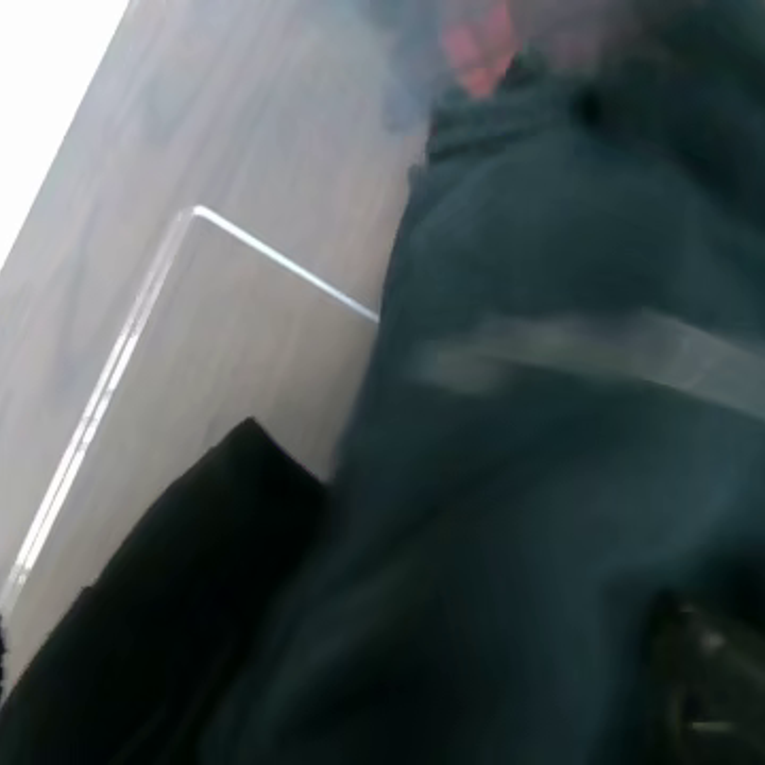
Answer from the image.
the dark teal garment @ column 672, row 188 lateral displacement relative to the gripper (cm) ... right: 7.9
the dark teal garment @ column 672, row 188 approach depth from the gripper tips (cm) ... 8.0
